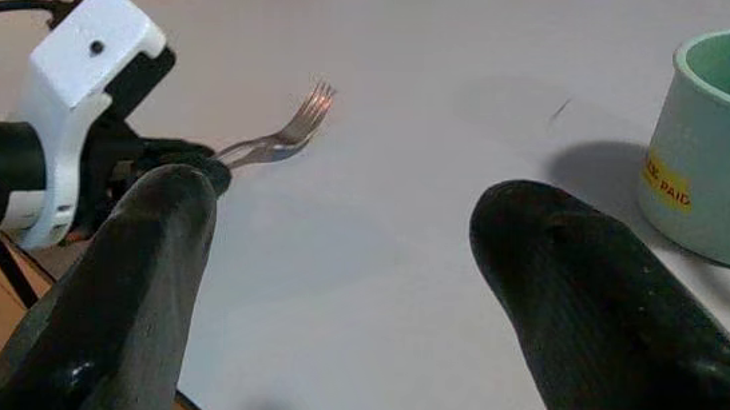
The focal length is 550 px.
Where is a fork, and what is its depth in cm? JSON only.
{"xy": [284, 134], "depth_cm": 34.6}
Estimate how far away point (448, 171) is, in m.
0.301
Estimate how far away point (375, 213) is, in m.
0.280
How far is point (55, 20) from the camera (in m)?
0.230
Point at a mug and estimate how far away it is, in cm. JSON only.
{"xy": [701, 147], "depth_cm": 21.5}
